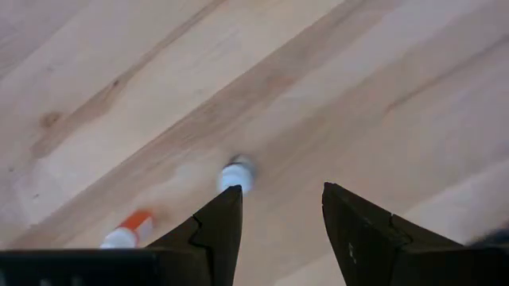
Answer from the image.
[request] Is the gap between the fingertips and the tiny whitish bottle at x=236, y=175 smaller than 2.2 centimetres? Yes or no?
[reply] No.
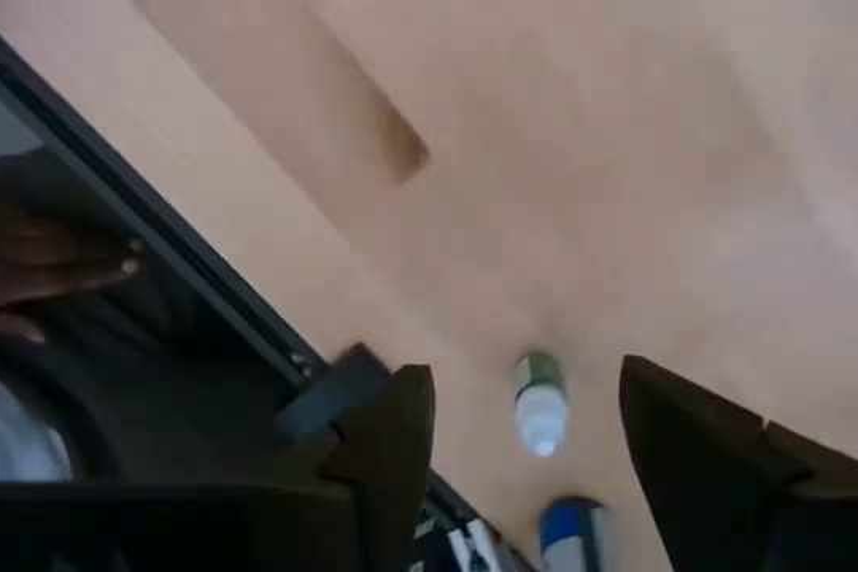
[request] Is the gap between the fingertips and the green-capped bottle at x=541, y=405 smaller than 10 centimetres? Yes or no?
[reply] Yes.
